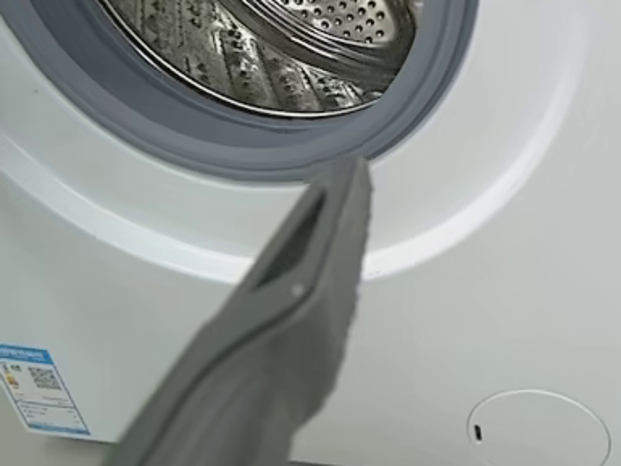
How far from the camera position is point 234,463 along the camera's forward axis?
78 millimetres

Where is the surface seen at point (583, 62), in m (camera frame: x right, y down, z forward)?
(0.154, -0.098, 0.435)

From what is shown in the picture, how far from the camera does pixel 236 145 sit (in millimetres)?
596

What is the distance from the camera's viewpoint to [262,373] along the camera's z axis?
0.283 ft

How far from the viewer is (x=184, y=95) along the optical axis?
65.9 cm

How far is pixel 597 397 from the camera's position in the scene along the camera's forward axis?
585mm

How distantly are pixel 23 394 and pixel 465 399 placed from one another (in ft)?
1.380

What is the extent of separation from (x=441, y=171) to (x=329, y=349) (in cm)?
45.0

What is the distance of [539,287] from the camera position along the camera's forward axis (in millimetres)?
543

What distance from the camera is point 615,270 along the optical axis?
51.0cm

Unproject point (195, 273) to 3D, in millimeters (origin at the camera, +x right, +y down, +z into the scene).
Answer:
(-84, 28, 651)

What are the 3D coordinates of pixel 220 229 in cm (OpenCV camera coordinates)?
(-6.6, -0.4, 63.8)

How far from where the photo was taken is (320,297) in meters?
0.094

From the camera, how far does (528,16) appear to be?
45.0cm
